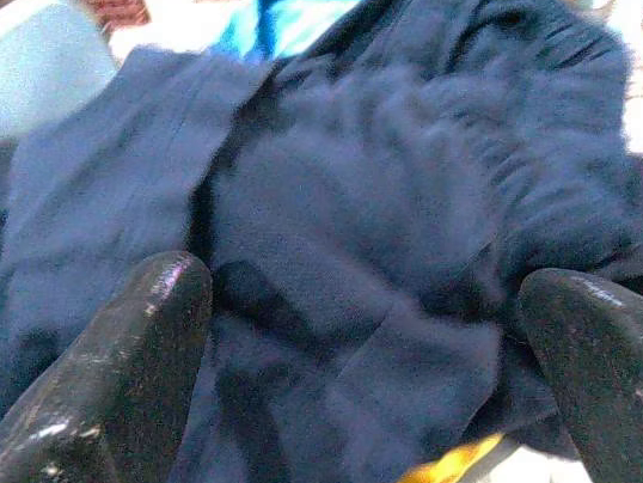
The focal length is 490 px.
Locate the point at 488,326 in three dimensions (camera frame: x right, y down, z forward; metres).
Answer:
(0.046, 0.023, 0.130)

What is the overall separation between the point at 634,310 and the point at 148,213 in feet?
0.344

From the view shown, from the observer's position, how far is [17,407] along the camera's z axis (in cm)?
6.1

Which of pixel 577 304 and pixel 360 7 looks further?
pixel 360 7

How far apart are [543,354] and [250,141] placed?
0.095 metres

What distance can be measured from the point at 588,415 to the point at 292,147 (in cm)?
10.1

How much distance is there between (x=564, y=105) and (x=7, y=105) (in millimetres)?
321

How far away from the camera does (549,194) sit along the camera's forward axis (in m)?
0.145

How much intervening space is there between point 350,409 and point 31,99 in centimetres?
32.1

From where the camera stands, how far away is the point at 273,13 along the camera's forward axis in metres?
0.326

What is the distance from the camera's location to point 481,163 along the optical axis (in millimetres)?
153

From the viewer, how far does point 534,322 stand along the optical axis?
98 mm

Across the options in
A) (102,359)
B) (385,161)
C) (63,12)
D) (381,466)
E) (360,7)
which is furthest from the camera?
(63,12)

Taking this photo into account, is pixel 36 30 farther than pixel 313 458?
Yes

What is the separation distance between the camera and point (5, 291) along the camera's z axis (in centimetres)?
12.9

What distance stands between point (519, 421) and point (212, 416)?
86 millimetres

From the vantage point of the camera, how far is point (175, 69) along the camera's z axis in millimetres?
154

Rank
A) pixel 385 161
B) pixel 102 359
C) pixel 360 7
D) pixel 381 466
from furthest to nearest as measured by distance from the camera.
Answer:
pixel 360 7 → pixel 385 161 → pixel 381 466 → pixel 102 359

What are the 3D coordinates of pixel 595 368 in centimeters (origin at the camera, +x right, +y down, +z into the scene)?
(4.4, 2.0, 7.5)

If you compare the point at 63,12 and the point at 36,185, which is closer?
the point at 36,185

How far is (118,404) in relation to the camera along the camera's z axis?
0.199ft

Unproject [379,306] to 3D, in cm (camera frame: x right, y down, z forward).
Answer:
(1.5, 1.7, 12.4)

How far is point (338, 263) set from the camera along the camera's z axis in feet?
0.417
